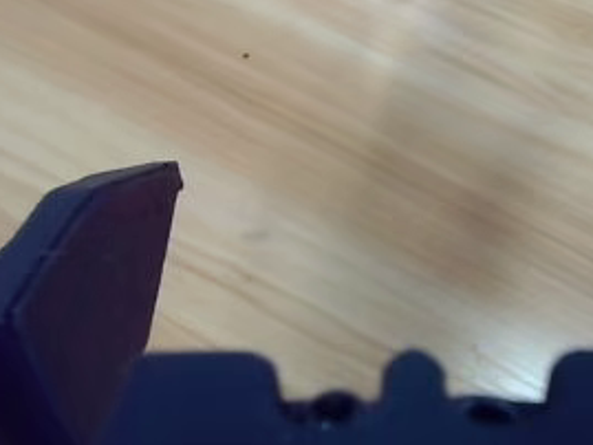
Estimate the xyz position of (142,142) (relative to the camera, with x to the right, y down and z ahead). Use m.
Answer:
(-0.075, -0.040, 0.342)

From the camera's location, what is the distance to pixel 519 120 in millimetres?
301

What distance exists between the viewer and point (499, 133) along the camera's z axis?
302mm

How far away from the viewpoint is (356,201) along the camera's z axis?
0.313 meters

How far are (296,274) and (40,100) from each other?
161 mm

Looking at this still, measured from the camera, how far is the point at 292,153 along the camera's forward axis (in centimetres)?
32.4

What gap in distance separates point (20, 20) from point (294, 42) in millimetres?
146

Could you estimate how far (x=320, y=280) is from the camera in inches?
12.28

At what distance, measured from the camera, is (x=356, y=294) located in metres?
0.307

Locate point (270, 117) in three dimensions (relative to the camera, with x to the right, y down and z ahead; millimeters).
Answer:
(-13, -52, 329)

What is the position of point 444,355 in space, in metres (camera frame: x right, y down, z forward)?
(0.067, 0.061, 0.293)

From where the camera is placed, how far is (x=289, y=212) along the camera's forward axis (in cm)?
32.0

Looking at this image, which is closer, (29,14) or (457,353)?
(457,353)

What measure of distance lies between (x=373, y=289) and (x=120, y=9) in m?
0.196

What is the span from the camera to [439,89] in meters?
0.312

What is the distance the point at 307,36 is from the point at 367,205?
0.093m

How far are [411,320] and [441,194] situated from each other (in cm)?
6.1

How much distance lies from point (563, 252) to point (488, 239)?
3.5 centimetres

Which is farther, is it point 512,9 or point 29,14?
point 29,14

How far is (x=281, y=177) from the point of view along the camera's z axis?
0.324 meters

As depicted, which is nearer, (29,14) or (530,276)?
(530,276)
